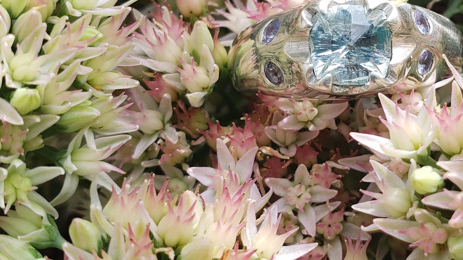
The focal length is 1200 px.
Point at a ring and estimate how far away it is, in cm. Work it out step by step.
Position in the image: (346, 49)
Opposite edges: (229, 57), (462, 40)
Span in the image = √((462 − 229)² + (57 − 40)²) = 234 px
Real span ≈ 2.2 cm
Distance = focal length × real span ÷ span in the image = 1200 × 2.2 ÷ 234 = 11.3 cm
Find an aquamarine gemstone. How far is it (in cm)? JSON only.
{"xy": [350, 44], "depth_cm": 11.3}
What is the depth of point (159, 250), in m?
0.107
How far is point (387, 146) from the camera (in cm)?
11.1
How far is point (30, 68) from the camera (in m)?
0.109
